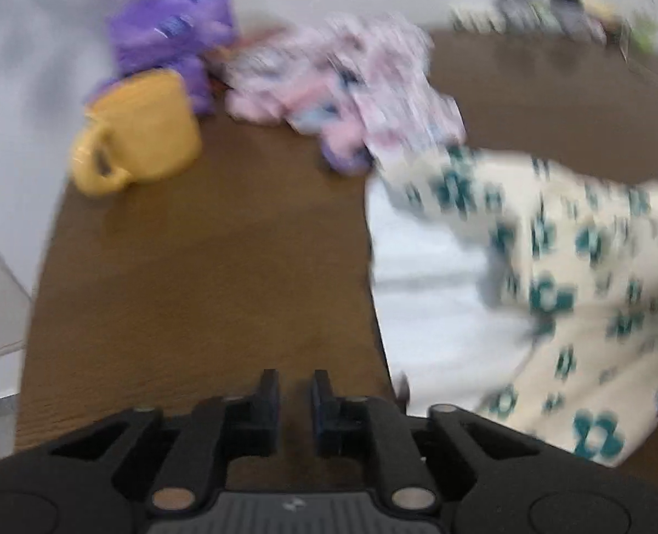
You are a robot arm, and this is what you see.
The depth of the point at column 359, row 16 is 63.3 centimetres.
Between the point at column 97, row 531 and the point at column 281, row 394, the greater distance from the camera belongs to the point at column 281, row 394.
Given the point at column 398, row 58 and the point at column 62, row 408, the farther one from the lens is the point at column 398, row 58.
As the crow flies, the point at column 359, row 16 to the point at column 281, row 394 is 68.2 centimetres.
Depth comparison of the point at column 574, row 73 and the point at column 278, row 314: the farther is the point at column 574, row 73.
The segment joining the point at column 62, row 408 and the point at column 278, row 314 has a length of 14.1 centimetres.
